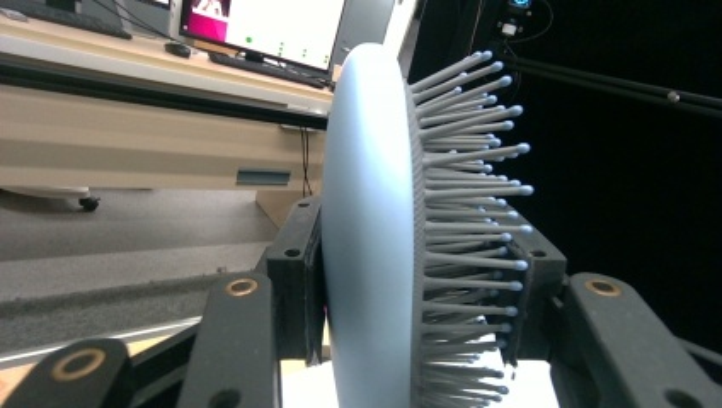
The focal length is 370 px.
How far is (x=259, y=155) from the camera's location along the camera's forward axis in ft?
4.437

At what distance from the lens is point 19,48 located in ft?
2.753

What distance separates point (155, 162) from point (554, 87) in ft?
4.224

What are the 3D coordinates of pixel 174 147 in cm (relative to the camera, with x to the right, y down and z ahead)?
(-60.0, -18.3, 118.2)

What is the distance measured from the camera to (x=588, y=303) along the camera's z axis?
6.7cm

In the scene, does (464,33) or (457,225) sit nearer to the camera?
(457,225)

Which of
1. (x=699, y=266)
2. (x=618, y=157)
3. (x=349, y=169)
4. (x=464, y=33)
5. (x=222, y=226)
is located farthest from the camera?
(x=222, y=226)

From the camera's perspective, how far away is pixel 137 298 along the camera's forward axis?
1185 mm

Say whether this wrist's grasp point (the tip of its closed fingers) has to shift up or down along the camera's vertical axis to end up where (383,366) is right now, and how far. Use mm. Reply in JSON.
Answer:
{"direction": "down", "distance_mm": 24}

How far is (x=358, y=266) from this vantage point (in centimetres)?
7.2

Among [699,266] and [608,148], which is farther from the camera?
[608,148]

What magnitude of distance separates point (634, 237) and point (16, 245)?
1.914 metres

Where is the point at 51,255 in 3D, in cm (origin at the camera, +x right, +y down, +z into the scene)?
(-104.9, 17.6, 124.1)

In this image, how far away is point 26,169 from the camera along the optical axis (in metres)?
1.010

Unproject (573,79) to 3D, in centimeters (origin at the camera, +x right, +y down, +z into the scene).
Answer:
(60.3, -35.7, 104.7)

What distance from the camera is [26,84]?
67.8cm

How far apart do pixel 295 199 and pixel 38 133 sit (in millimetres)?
915

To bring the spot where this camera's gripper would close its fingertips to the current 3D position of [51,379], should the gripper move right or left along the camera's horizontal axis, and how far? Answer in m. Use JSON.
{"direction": "left", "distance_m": 0.054}

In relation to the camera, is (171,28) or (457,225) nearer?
(457,225)

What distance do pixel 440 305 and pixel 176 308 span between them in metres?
1.312

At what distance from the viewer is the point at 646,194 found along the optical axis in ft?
3.124

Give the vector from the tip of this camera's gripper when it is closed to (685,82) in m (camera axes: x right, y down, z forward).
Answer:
(0.747, -0.292, 0.744)

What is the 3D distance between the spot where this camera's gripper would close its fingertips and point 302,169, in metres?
1.395

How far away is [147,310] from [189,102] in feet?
2.306

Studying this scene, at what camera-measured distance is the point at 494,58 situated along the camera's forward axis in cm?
125.4

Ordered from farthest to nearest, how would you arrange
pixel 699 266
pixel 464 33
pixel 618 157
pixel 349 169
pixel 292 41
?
pixel 292 41 → pixel 464 33 → pixel 618 157 → pixel 699 266 → pixel 349 169

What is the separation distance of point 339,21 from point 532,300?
1.706 meters
